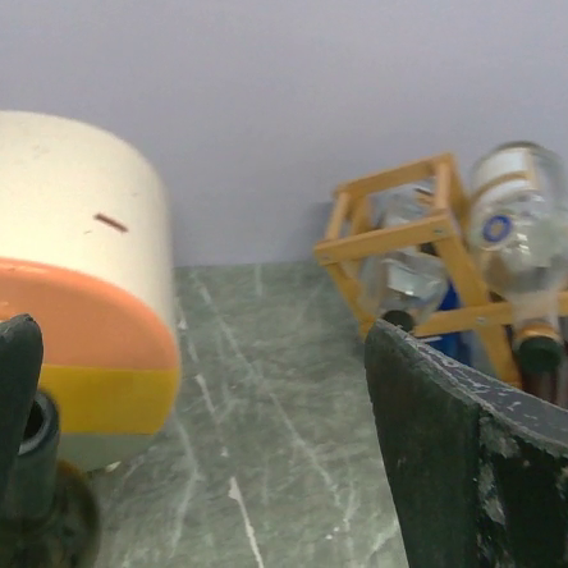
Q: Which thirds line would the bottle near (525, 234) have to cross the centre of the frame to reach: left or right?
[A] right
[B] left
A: [B]
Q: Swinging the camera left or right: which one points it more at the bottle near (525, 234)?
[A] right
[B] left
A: [A]
